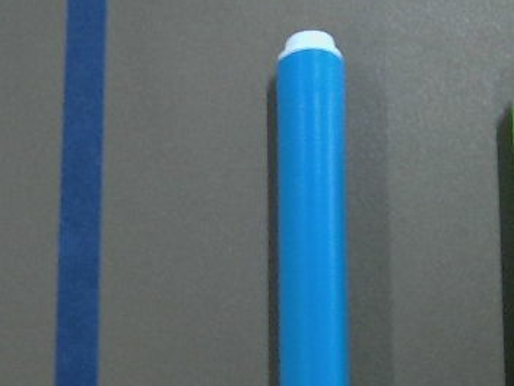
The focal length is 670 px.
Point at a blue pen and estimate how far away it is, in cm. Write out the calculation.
Location: (310, 70)
Opposite edges: (279, 307), (345, 306)
Apparent size = √((345 − 279)² + (307 − 306)²) = 66 px
Real size ≈ 1.5 cm
Depth = focal length × real size ÷ apparent size = 670 × 1.5 ÷ 66 = 15.2 cm
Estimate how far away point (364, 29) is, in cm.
17.0
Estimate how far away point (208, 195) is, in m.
0.164
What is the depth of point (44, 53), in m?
0.170
